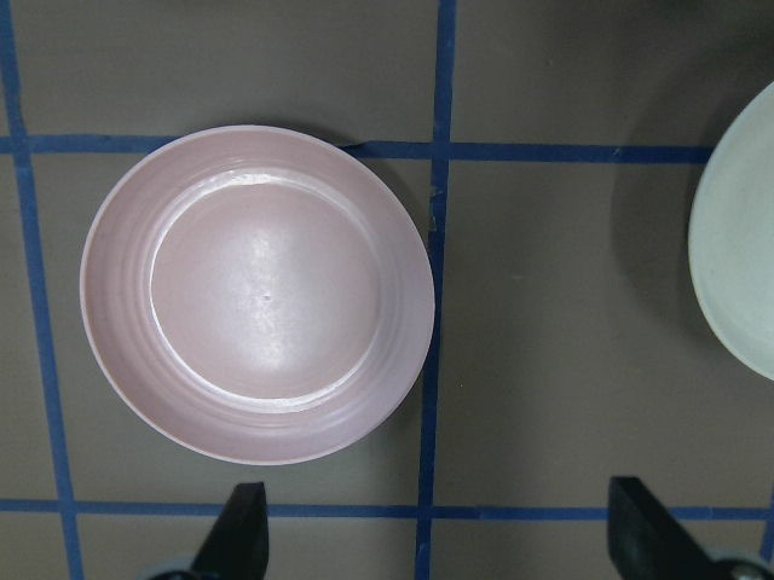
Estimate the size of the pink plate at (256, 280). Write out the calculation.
Real size ≈ 20.5 cm
Opposite edges: (81, 294), (432, 294)
Size in pixels = 432 - 81 = 351 px
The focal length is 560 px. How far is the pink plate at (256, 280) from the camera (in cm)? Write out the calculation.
Distance from the camera = focal length * real size / size in pixels = 560 * 20.5 / 351 = 32.7 cm
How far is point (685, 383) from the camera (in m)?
0.363
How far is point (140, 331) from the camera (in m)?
0.343
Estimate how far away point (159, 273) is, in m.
0.339
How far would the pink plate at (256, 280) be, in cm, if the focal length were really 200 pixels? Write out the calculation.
Distance from the camera = focal length * real size / size in pixels = 200 * 20.5 / 351 = 11.7 cm
